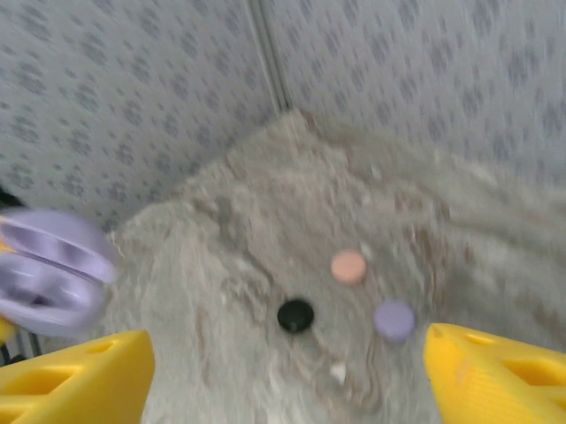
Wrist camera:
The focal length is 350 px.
Q: In the picture, is moving to the lavender disc at (393,319) from the centre a move towards or away from the left edge?
A: away from
Q: If tape were laid horizontally from the left edge of the picture, which would it reach only using more tape, the black disc at (295,315) or the lavender disc at (393,319)?
A: the lavender disc
